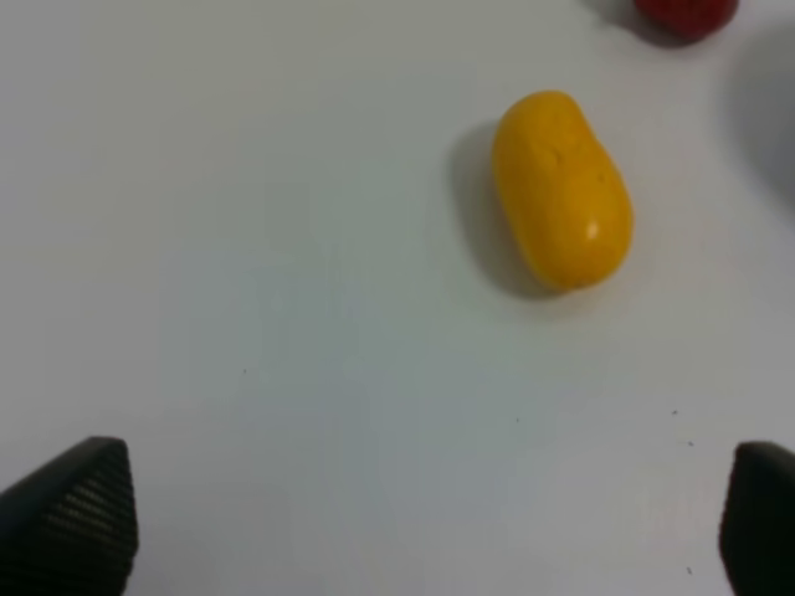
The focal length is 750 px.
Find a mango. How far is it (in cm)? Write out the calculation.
Position in the image: (564, 198)
Edges: (522, 100), (598, 281)
Span in the image = sqrt((598 - 522)**2 + (281 - 100)**2) = 196 px
Real span ~ 10.1 cm
Depth = focal length * real span / span in the image = 750 * 10.1 / 196 = 38.6 cm
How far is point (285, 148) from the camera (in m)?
0.436
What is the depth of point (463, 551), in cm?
33.0
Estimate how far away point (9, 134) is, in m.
0.434
